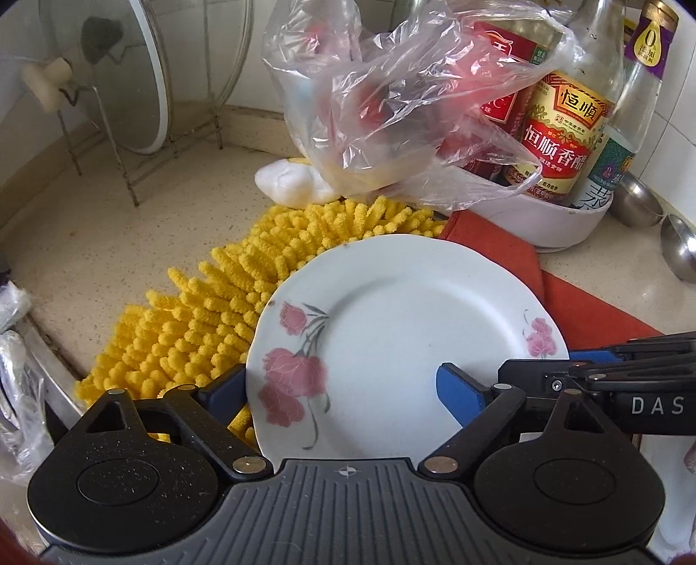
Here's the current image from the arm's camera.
Point (384, 211) and point (173, 177) differ in depth, and the closer of them is point (384, 211).
The distance between the lens and point (515, 251) is 21.6 centimetres.
Along the camera's viewing axis, point (102, 151) is 31.1 centimetres out.
Measured from the camera, point (515, 335) is 16.6 centimetres away.
As far as I can tell, point (351, 36) is 14.3 centimetres from the camera.
The estimated depth of point (362, 414) from the camera is 14.3 centimetres.
